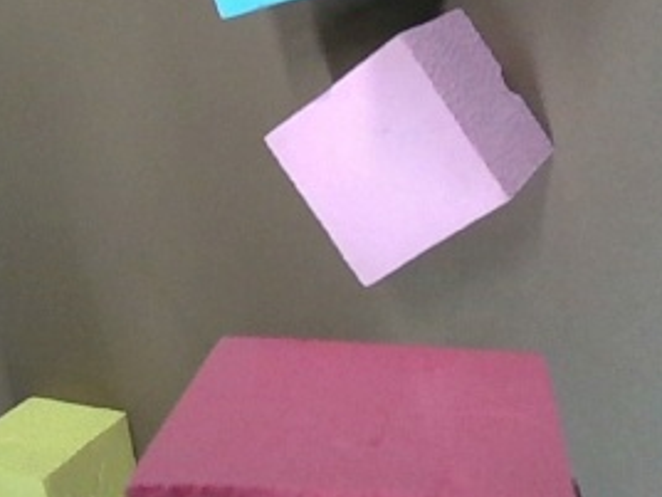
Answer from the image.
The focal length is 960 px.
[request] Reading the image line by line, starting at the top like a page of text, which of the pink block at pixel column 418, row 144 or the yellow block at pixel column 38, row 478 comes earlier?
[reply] the pink block
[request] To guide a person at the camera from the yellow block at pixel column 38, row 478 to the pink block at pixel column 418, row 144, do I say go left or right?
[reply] right
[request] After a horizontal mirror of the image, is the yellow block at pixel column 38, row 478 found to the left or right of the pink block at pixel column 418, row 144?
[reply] right
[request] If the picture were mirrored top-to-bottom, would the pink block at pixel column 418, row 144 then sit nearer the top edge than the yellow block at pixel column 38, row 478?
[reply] no
